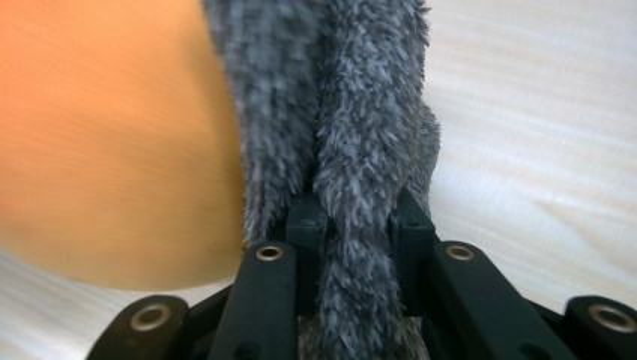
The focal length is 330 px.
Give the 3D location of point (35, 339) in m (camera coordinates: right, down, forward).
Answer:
(-0.129, 0.073, 0.149)

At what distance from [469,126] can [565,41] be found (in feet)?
0.281

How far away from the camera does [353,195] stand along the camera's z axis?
7.3cm

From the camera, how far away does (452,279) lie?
60 millimetres

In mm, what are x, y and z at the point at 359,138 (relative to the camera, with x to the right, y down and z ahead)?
(10, -10, 76)

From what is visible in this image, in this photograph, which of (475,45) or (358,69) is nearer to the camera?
(358,69)

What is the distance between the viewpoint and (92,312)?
0.497 ft

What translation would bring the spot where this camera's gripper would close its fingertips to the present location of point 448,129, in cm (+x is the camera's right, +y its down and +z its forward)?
(6.1, -3.4, 6.3)

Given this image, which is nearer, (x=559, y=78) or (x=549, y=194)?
(x=549, y=194)

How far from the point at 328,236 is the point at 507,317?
0.038m

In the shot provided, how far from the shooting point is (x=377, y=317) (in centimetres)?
7.0

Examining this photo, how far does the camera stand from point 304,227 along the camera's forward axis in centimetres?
7.2

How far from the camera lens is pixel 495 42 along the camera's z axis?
194mm

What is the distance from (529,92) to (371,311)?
171mm

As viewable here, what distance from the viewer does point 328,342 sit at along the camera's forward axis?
0.071m

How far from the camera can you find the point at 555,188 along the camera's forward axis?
16.0 cm

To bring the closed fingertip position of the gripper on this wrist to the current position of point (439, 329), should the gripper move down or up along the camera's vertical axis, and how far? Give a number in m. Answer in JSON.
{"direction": "down", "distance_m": 0.023}

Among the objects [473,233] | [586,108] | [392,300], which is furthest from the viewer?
[586,108]

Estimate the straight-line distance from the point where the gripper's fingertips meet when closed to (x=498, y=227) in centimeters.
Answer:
8.9

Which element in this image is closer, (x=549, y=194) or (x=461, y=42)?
(x=549, y=194)

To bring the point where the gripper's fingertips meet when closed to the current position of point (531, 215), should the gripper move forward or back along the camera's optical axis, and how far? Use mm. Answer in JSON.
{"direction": "forward", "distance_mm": 43}

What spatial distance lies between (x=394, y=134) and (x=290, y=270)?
39mm

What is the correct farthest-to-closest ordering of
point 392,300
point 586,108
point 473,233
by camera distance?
point 586,108, point 473,233, point 392,300

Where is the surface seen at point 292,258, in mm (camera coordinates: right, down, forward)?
(-5, 16, 68)

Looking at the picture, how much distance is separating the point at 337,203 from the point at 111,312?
0.139 meters

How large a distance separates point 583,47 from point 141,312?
250 mm

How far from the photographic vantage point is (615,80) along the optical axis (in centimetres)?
18.0
